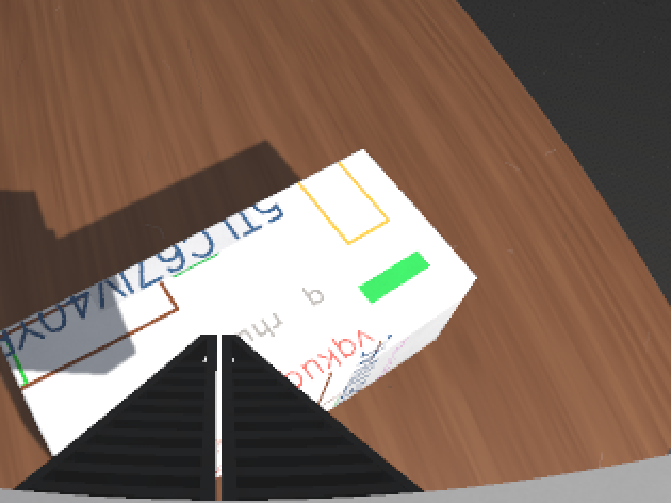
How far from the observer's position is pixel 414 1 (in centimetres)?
49.4

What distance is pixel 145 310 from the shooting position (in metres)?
0.260

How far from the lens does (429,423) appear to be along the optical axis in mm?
327

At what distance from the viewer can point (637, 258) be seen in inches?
15.58

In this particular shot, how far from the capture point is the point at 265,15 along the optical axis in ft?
1.517

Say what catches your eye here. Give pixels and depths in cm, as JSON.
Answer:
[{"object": "box", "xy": [256, 280], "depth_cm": 27.5}]

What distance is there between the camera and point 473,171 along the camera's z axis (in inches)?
16.24

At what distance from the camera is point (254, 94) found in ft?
1.381

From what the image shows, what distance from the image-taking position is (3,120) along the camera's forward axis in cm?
38.4
